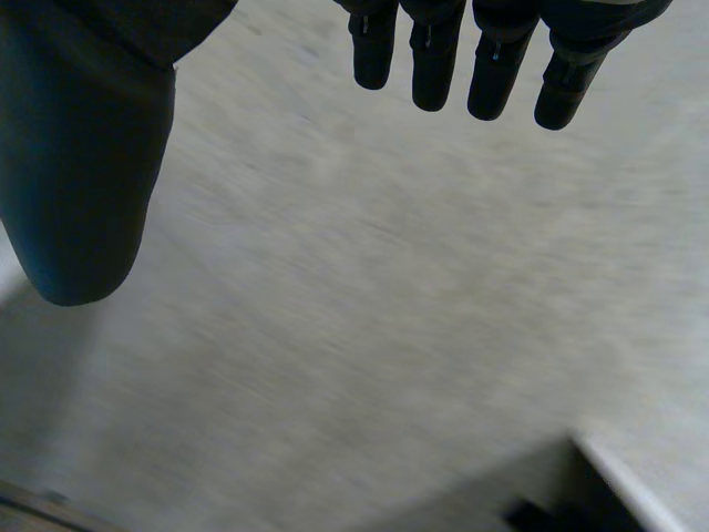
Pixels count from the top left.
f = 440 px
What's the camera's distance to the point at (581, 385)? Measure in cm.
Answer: 88.0
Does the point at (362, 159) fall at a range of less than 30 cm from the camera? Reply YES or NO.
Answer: NO.
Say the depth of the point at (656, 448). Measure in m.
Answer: 1.011
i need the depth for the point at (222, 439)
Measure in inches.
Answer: 31.3
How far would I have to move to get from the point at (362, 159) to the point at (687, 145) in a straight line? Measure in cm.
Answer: 52.7
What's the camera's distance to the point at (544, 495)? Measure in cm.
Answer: 102.0
